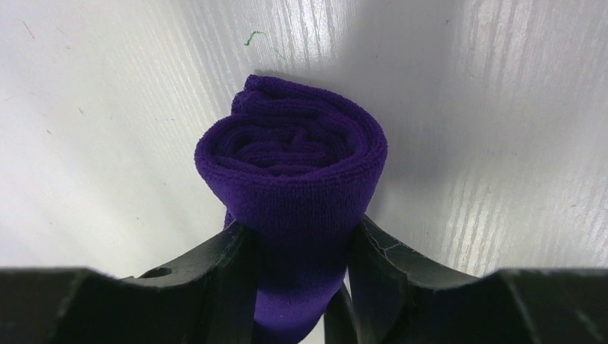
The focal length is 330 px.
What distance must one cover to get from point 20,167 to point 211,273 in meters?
0.263

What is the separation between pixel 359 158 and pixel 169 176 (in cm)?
13.6

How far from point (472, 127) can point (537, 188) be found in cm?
4.1

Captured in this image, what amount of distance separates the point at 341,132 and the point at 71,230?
0.279 meters

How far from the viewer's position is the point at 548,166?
0.425 ft

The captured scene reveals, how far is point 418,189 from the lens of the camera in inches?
6.06

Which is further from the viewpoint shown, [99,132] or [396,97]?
[99,132]

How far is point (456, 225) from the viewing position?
16.1 centimetres

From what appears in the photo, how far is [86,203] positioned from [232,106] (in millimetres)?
179

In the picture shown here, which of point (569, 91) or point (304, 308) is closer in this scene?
point (569, 91)

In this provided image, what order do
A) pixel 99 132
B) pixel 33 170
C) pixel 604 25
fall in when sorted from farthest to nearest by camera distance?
1. pixel 33 170
2. pixel 99 132
3. pixel 604 25

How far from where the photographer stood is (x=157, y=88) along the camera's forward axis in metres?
0.162

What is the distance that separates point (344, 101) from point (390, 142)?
0.029m

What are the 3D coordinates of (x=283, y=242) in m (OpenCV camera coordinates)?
(-0.007, 0.025, 0.117)

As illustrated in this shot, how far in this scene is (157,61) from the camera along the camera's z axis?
0.152 metres

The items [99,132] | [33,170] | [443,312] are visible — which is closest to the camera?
[443,312]

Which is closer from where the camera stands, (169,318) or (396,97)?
(169,318)

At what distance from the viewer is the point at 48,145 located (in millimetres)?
218

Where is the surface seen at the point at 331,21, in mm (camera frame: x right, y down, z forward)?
(10, -56, 120)

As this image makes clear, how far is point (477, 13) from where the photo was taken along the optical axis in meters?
0.105

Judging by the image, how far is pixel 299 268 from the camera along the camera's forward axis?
0.127m

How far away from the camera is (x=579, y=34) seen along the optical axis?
0.101 metres

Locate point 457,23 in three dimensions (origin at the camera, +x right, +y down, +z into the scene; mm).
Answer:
(52, -50, 109)
